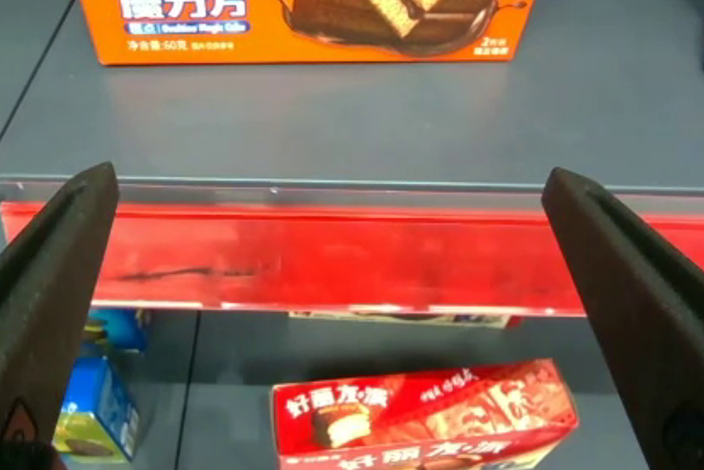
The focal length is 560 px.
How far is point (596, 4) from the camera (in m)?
0.26
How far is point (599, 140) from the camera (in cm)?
20.7
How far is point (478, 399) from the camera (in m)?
0.45
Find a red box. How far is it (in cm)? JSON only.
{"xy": [405, 428], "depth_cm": 43.5}
